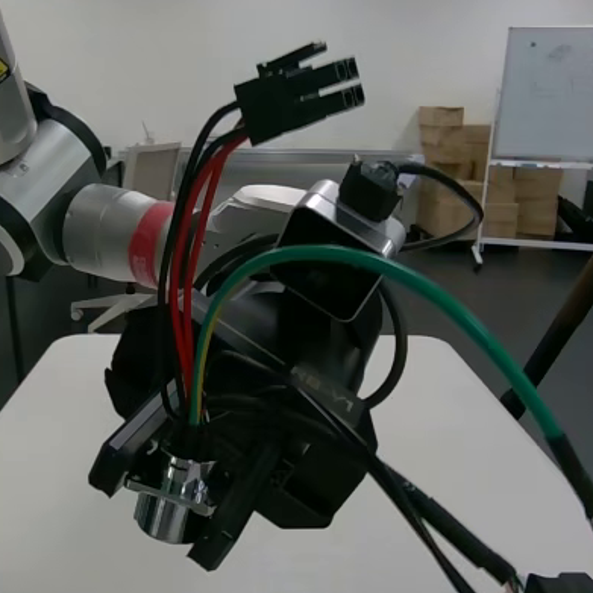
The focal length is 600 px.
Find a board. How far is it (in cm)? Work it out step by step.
Position in the image: (551, 93)
Edges: (560, 159), (565, 27)
Size in the image = √((565 - 560)² + (159 - 27)²) = 132 px
Physical size ≈ 90.2 cm
Distance from the camera = focal length × physical size / size in the image = 600 × 90.2 / 132 = 410.0 cm
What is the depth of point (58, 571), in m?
0.557
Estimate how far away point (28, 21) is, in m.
4.532
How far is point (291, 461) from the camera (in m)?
0.242
